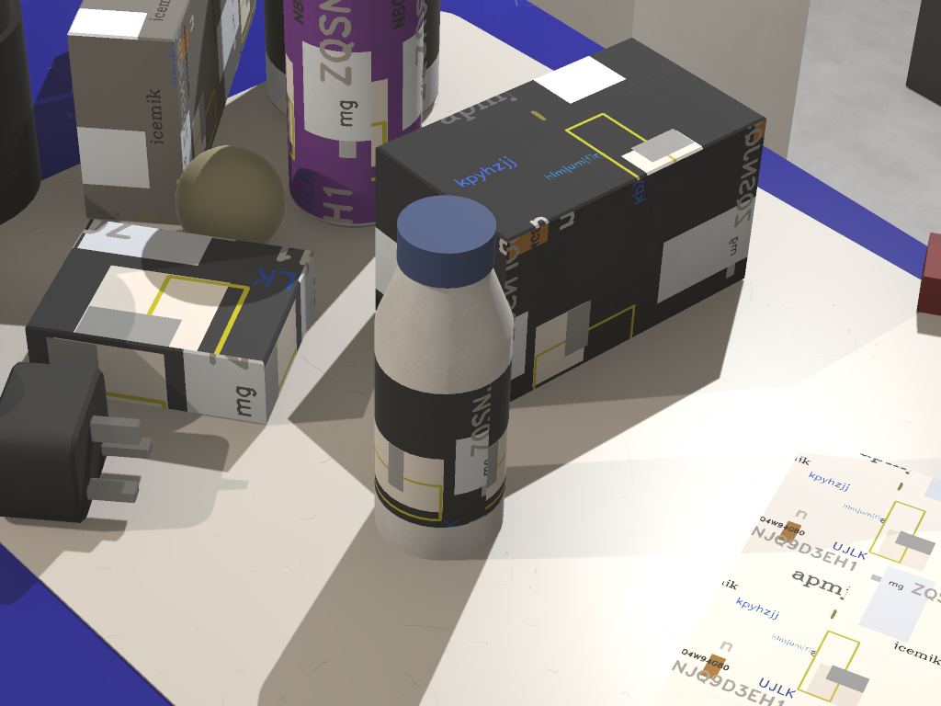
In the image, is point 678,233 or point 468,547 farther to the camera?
point 678,233

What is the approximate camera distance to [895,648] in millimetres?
668

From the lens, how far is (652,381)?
0.77m

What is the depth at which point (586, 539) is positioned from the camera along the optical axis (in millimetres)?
703

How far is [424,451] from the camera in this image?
66.4 centimetres

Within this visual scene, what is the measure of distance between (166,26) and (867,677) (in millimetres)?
351

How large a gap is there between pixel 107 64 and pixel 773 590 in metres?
0.32

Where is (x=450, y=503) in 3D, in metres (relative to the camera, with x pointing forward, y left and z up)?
(0.677, 0.006, -0.048)

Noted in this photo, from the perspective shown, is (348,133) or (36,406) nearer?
(36,406)

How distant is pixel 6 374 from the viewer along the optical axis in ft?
2.50

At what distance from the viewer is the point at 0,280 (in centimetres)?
80.3

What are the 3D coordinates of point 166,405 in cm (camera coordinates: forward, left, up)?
(74.6, 10.8, -1.9)

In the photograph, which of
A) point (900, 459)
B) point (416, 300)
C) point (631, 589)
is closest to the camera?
point (416, 300)

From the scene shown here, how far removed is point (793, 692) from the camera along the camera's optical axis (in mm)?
653

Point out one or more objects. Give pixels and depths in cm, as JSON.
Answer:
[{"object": "ball", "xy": [232, 195], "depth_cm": 79.0}, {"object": "bottle", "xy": [442, 383], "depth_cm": 64.5}]

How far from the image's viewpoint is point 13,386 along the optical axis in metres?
0.70

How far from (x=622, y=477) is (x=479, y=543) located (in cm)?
6.2

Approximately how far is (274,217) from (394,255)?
0.06 metres
